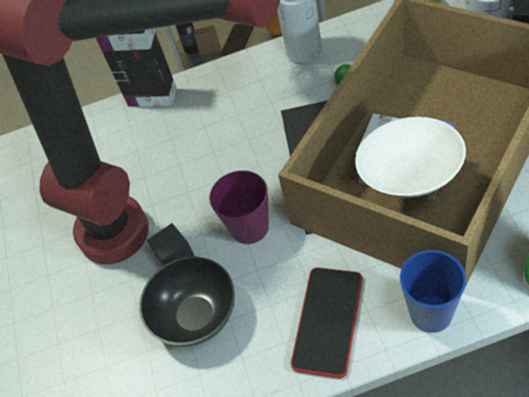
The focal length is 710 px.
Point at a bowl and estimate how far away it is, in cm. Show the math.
Position in the image: (187, 301)
Edges: (140, 301), (234, 301)
Span in the image = 234 - 140 = 94 px
Physical span: about 12.6 cm
Depth = focal length * physical span / span in the image = 710 * 12.6 / 94 = 95.2 cm
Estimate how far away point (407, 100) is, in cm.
113.3
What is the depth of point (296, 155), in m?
0.95
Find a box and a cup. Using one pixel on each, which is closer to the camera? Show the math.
Box: at (139, 68), depth: about 115.2 cm
Cup: at (432, 288), depth: about 92.0 cm
Compare the depths: 92.0 < 115.2
Closer: cup
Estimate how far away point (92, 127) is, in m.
1.22
